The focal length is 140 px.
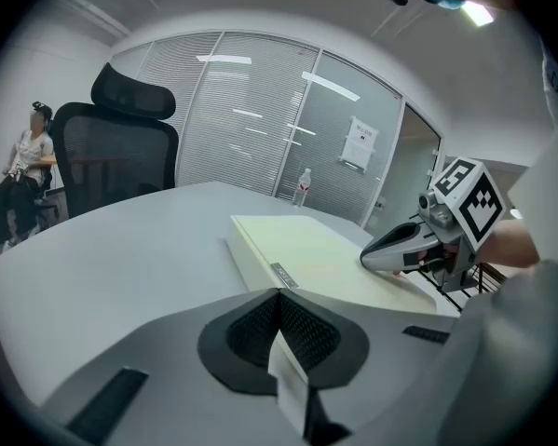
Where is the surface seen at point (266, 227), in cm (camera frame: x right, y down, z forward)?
(-2.0, 0.8, 23.5)

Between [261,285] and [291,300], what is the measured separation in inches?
2.84

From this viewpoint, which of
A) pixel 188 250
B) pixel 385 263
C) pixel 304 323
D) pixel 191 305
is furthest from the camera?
pixel 188 250

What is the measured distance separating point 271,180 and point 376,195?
114.7 centimetres

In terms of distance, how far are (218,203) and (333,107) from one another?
1394mm

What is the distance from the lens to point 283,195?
135.4 cm

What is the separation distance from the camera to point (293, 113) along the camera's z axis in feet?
3.55

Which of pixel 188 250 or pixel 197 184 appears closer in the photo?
pixel 188 250

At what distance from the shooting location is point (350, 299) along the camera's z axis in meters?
0.13

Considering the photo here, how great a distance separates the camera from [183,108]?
99.7cm

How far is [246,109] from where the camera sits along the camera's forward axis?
1.06 metres

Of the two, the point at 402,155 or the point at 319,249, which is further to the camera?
the point at 402,155

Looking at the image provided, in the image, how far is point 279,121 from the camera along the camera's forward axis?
1107 millimetres

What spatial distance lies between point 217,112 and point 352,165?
1412 mm

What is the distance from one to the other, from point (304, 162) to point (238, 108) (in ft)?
2.65

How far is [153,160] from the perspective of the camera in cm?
41.8

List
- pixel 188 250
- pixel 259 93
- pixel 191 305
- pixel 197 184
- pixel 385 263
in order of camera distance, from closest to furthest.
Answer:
pixel 191 305 < pixel 385 263 < pixel 188 250 < pixel 197 184 < pixel 259 93

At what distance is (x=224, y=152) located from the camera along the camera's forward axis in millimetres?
1191

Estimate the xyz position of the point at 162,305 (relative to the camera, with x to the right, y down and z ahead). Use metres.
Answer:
(-0.122, 0.088, 0.110)

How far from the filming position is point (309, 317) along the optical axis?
2.80 inches

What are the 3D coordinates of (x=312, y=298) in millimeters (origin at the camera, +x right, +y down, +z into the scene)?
(23, 51, 87)

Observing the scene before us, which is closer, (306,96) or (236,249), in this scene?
(236,249)

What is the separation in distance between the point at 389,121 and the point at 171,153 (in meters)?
1.95
